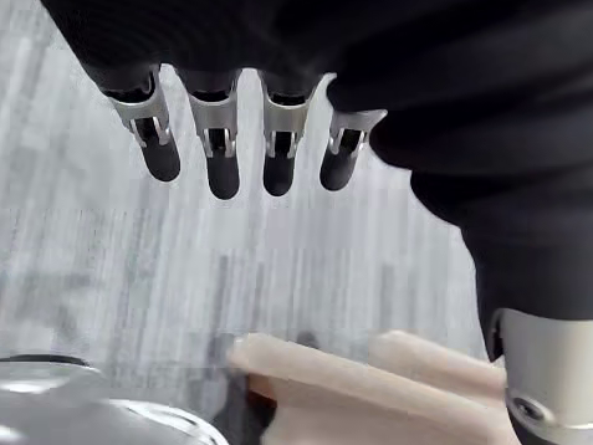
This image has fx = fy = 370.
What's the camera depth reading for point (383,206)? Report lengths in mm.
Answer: 699 millimeters
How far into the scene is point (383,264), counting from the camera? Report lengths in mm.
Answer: 673 millimeters
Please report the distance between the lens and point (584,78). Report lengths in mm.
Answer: 46 millimeters
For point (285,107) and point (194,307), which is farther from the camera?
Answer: point (194,307)
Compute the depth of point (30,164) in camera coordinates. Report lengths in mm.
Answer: 474 millimeters
